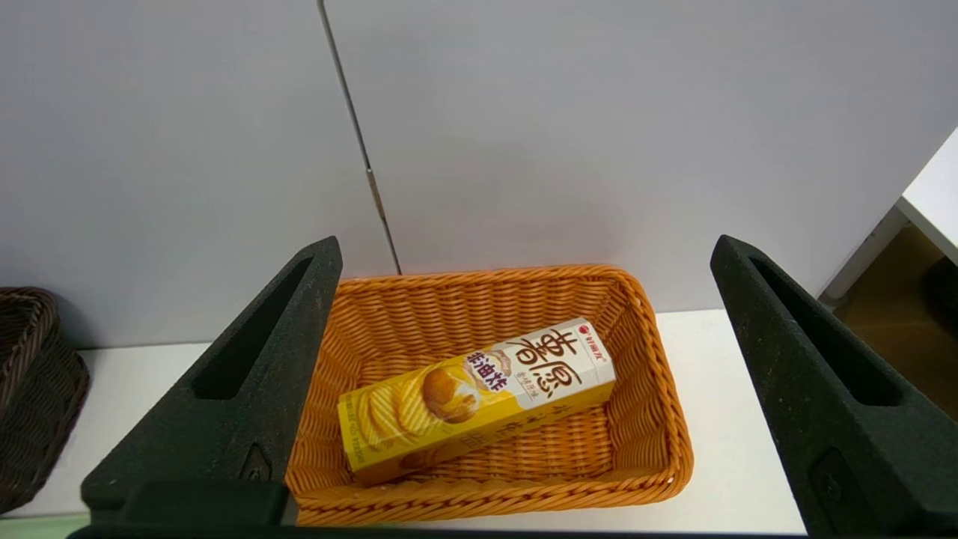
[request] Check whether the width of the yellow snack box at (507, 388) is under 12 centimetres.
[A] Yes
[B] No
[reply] [A] Yes
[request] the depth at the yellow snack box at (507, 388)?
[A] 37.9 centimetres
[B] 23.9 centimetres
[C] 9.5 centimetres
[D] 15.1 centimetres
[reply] [A] 37.9 centimetres
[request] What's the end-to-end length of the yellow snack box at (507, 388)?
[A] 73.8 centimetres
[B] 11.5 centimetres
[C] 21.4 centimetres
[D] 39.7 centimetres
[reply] [C] 21.4 centimetres
